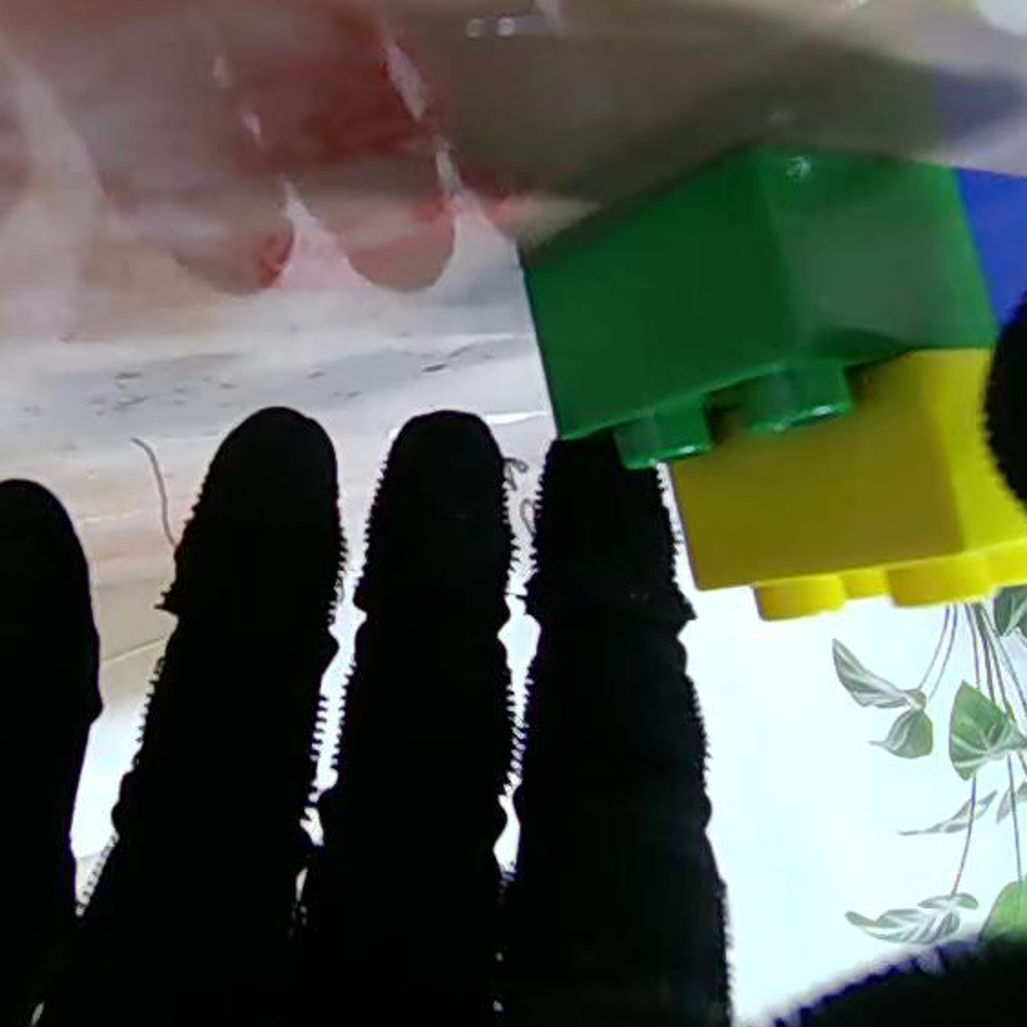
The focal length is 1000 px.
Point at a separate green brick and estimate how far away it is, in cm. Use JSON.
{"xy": [783, 270], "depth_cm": 7.8}
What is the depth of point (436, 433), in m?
0.110
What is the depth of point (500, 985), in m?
0.092
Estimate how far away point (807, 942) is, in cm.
68.6
